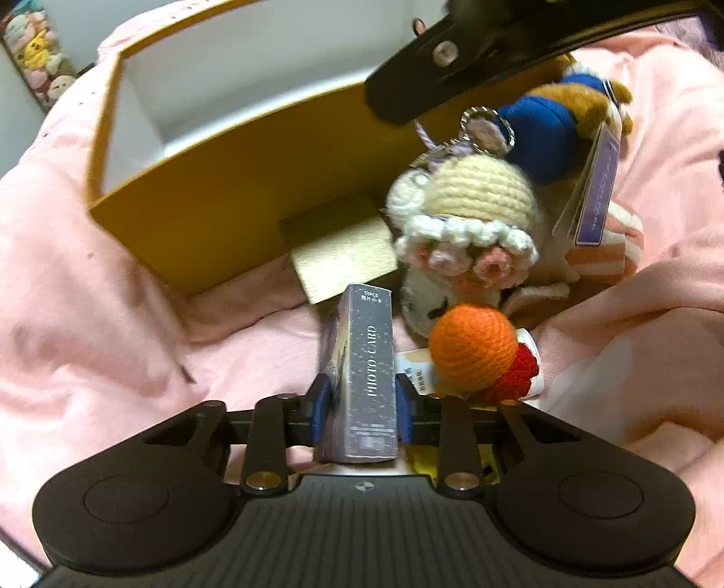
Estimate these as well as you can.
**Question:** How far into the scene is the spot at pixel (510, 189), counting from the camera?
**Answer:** 5.0in

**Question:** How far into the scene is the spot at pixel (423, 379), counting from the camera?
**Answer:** 6.9in

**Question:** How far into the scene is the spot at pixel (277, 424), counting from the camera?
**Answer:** 3.3in

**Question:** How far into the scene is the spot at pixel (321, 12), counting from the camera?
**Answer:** 9.5in

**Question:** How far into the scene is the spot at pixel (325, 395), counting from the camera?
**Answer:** 4.7in

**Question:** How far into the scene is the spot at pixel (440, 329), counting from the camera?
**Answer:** 6.1in

